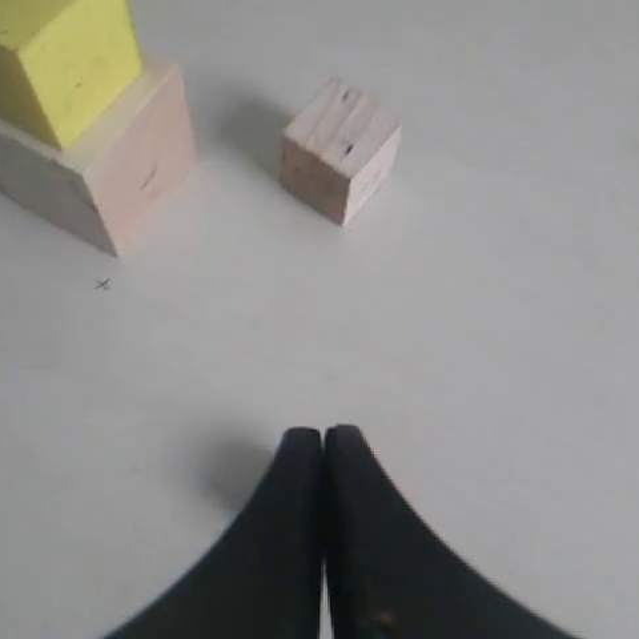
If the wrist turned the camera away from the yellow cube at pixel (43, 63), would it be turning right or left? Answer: right
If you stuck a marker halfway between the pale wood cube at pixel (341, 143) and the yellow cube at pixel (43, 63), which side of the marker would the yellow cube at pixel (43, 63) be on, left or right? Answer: left
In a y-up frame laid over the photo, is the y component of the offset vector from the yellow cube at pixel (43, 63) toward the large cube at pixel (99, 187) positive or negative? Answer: negative
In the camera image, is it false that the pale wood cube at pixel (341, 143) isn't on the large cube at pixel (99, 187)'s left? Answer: no
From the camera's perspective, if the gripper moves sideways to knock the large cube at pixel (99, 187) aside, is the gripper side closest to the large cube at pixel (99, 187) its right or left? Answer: left
